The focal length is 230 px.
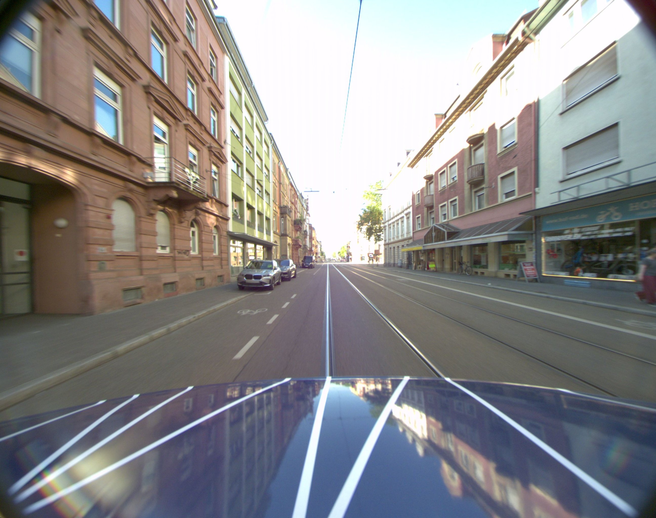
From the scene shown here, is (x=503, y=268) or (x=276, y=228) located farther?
(x=276, y=228)

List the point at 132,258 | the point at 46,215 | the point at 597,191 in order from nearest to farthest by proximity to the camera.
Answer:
the point at 46,215 < the point at 132,258 < the point at 597,191

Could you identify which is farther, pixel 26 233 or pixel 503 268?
pixel 503 268

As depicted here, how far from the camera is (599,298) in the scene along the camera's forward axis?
27.2 ft

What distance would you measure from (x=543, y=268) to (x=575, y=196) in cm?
363

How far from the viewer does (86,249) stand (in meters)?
6.45

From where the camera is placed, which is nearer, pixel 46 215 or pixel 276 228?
pixel 46 215

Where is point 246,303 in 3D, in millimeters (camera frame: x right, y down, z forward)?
(-3422, 1736, 9557)

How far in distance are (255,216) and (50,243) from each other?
1521 centimetres

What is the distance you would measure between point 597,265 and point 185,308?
16687mm

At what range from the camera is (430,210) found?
2579cm

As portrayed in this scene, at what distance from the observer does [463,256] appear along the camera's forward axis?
755 inches

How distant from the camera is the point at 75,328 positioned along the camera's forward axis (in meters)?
5.71

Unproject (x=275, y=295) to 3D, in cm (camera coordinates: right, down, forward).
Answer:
(-262, 165, 1126)

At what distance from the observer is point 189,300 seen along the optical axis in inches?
378

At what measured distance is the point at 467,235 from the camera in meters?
17.1

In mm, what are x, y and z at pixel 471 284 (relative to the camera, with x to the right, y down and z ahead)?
(8385, 1332, 13567)

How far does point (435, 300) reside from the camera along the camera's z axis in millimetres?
8940

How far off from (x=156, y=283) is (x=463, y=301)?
38.5ft

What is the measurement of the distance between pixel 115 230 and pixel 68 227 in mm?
1153

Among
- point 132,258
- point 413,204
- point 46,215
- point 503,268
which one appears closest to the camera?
point 46,215

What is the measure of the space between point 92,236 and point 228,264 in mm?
8891

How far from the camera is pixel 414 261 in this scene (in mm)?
30107
